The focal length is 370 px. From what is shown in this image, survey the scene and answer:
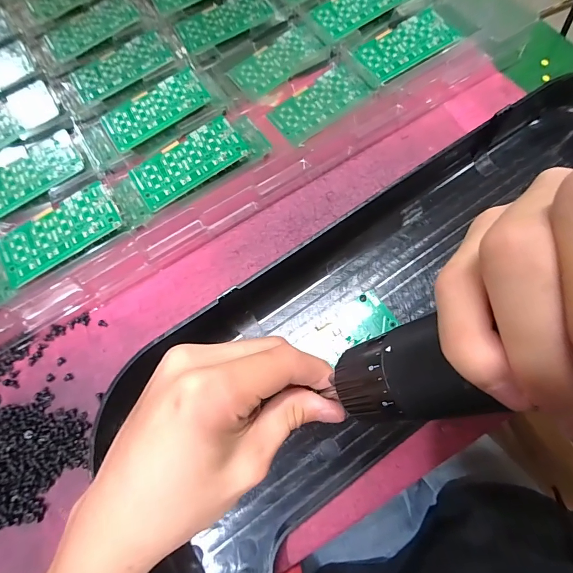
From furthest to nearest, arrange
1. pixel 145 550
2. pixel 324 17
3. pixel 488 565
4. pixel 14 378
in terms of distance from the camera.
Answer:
pixel 324 17, pixel 488 565, pixel 14 378, pixel 145 550

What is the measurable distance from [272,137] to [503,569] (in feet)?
1.380

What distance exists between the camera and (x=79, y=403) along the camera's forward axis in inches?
10.33

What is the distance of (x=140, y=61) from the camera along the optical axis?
0.348 m

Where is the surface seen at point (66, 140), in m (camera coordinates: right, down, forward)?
(-0.191, -0.127, 0.318)

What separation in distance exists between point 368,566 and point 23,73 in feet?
1.936

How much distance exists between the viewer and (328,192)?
316 millimetres

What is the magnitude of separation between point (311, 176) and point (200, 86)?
0.131 m

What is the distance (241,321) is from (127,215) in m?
0.126

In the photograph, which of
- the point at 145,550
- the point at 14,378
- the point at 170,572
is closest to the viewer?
the point at 145,550

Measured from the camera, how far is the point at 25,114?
330mm

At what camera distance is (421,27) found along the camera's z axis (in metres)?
0.342

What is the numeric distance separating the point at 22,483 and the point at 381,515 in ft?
1.037

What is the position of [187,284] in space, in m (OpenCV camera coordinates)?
(-0.079, -0.002, 0.291)

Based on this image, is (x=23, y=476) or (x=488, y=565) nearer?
(x=23, y=476)

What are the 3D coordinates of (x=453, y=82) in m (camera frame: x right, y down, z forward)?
(0.154, -0.188, 0.337)

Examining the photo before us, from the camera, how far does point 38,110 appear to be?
332 mm

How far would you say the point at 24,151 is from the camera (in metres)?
0.318

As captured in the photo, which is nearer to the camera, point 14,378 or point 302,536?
point 302,536

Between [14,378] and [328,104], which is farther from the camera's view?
[328,104]

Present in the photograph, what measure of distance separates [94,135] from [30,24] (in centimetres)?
17.7

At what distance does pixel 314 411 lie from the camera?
0.180 metres

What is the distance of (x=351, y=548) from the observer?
0.378m
